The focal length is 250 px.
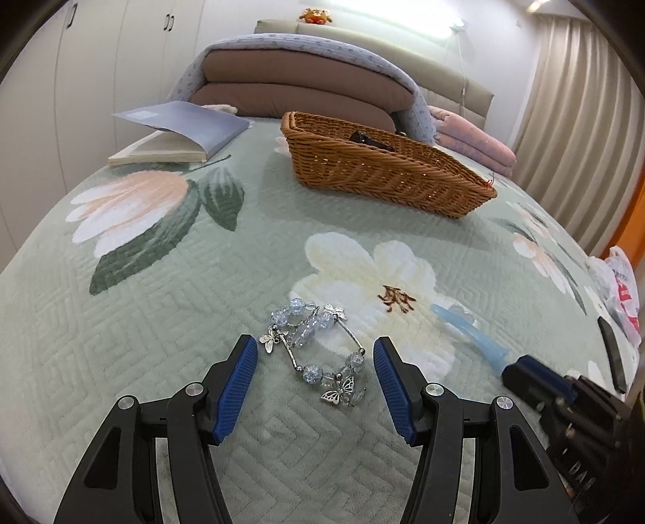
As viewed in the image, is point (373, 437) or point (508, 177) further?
point (508, 177)

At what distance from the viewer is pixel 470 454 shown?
3.55 inches

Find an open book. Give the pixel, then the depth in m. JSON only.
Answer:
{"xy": [182, 133], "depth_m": 0.251}

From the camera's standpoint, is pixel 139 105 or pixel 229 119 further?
pixel 139 105

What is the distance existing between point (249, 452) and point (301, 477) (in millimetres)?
25

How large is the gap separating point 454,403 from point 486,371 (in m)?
0.099

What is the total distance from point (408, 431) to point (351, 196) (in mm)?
248

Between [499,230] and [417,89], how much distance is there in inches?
22.20

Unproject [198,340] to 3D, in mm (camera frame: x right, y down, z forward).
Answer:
(-61, 34, 115)

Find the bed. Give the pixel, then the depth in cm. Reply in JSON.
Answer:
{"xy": [161, 290], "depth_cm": 13.1}

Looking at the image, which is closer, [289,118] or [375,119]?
[289,118]

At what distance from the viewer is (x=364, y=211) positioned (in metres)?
0.248

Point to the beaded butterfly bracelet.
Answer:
[319,351]

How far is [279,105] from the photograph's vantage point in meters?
0.559

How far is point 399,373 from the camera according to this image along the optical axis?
88mm

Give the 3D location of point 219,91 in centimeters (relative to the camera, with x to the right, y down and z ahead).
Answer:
(-27.2, -51.0, 51.1)

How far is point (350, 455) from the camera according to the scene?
90 millimetres

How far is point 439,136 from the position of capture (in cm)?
111.4

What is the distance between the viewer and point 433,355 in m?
0.138

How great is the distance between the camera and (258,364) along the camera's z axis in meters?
0.114
